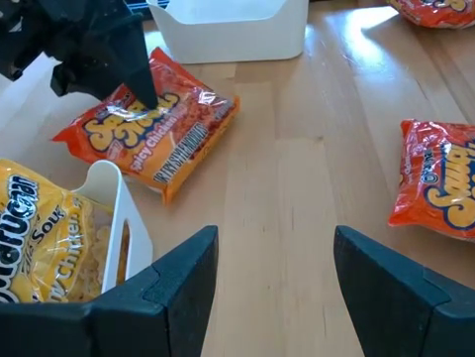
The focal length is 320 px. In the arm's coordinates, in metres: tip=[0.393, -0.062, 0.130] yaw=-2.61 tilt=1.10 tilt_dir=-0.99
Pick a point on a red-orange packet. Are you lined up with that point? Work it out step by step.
Red-orange packet: pixel (157, 142)
Spot straight below the gripper: (279, 350)
Error right in the image ≈ -0.096 m
Error up in the image ≈ 0.158 m
Image right, in the arm's axes = (cos(yaw), sin(yaw)) = (cos(-2.61), sin(-2.61)) = (-0.862, -0.507)
Image up, in the arm's axes = (-sin(yaw), cos(yaw)) = (0.507, -0.862)
Move = error right × image right + error up × image up = -0.096 × (-0.862, -0.507) + 0.158 × (0.507, -0.862) = (0.163, -0.088) m
New position = tip + move = (0.393, -0.062) + (0.163, -0.088) = (0.556, -0.150) m
Distance to move = √(0.163² + (-0.088)²) = 0.185 m
Lined up (within 0.02 m)? 0.185 ≥ 0.02, so no
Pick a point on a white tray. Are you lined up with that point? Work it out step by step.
White tray: pixel (105, 188)
Spot straight below the gripper: (279, 350)
Error right in the image ≈ -0.117 m
Error up in the image ≈ 0.091 m
Image right, in the arm's axes = (cos(yaw), sin(yaw)) = (cos(-2.61), sin(-2.61)) = (-0.862, -0.507)
Image up, in the arm's axes = (-sin(yaw), cos(yaw)) = (0.507, -0.862)
Move = error right × image right + error up × image up = -0.117 × (-0.862, -0.507) + 0.091 × (0.507, -0.862) = (0.147, -0.019) m
New position = tip + move = (0.393, -0.062) + (0.147, -0.019) = (0.540, -0.081) m
Distance to move = √(0.147² + (-0.019)²) = 0.148 m
Lined up (within 0.02 m)? 0.148 ≥ 0.02, so no
